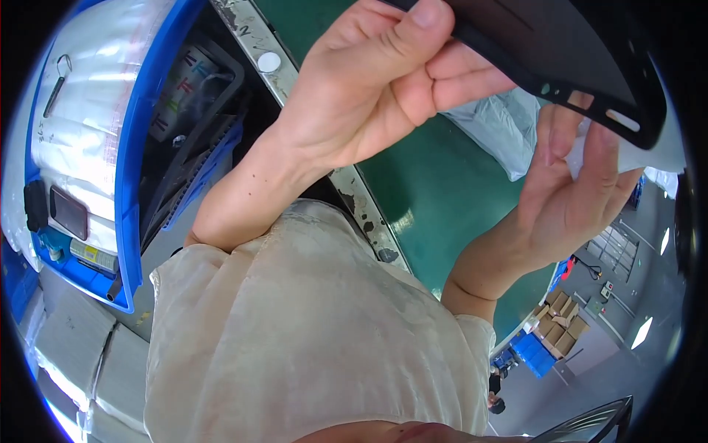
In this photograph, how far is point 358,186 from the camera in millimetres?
338

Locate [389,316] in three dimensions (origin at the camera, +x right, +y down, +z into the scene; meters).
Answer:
(0.043, 0.093, 0.217)

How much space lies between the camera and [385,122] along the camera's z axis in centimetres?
10.9

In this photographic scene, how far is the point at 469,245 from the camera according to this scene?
25.7 centimetres

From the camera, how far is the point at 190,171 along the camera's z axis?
52.3cm

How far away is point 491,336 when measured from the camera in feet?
0.772

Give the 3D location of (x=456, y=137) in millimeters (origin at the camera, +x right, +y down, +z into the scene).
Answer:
(198, -160, 356)

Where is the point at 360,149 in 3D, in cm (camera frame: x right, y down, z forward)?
(0.7, -4.3, 12.3)

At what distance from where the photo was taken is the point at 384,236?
39.8 centimetres

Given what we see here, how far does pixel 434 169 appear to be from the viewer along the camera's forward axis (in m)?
0.388

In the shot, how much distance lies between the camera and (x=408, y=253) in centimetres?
46.6

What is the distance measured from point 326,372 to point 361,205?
25.7cm

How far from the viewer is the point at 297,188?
0.165m
